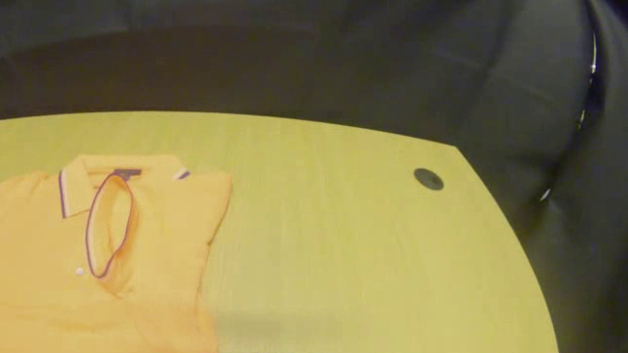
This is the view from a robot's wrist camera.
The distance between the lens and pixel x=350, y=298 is 274 millimetres.
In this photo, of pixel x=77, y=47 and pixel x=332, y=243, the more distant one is pixel x=77, y=47.
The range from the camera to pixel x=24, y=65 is 368 millimetres.
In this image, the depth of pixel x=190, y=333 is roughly 203 millimetres.
